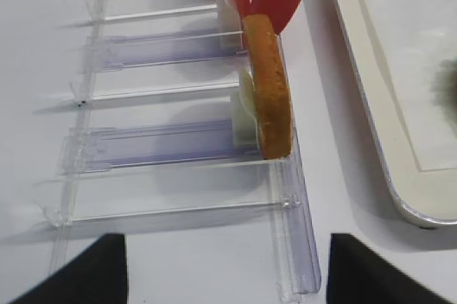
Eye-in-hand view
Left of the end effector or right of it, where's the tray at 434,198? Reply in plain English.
To line up with the tray at 434,198, the gripper must shift right.
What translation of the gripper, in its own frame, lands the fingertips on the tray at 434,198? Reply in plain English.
In the end effector's frame, the offset from the fingertips to the tray at 434,198 is 145 mm right, 60 mm down and 164 mm forward.
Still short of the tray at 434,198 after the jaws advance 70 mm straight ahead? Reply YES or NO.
YES
